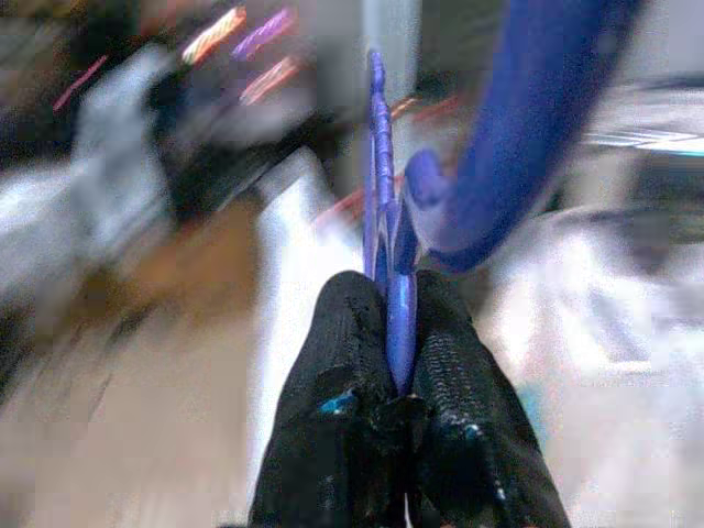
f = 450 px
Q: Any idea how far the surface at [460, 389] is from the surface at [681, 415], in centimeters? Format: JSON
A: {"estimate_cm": 36}
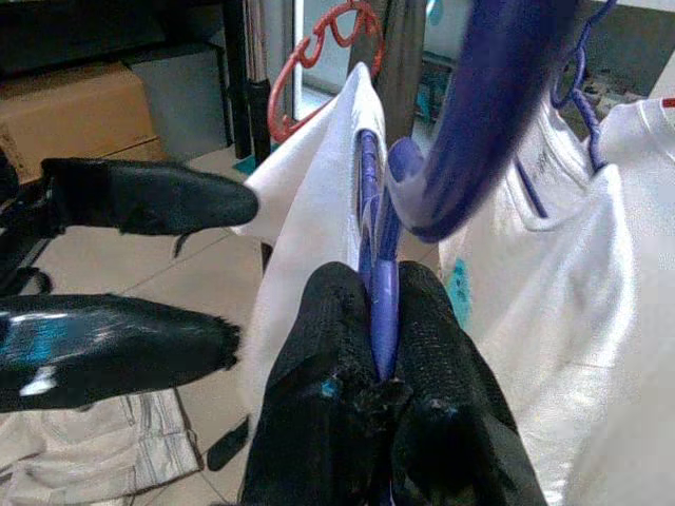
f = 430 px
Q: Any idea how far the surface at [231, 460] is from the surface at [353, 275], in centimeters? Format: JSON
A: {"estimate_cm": 93}
